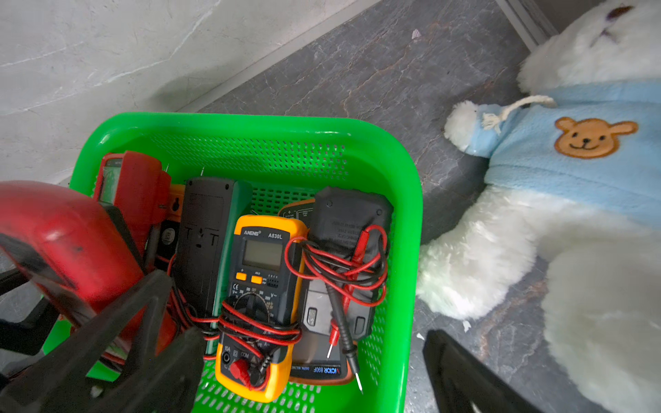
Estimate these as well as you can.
Operator: What's the camera depth reading for pixel (223, 74)?
1: 57 cm
2: 35 cm
Robot: 2
Operator: What's the as-the-crow-flies distance from pixel (83, 287) to pixel (221, 335)?
1: 11 cm
2: 6 cm
3: 3 cm
4: 20 cm
Robot: 1
Operator: Estimate how far pixel (223, 74) lies from pixel (409, 390) in the physical scene.
1: 45 cm
2: 11 cm
3: 17 cm
4: 28 cm
Robot: 1
Operator: depth of pixel (202, 246)
1: 24 cm
2: 39 cm
Robot: 1
Operator: Which is closer to where the photo was taken from, pixel (221, 335) or pixel (322, 175)?
1: pixel (322, 175)
2: pixel (221, 335)
Robot: 2
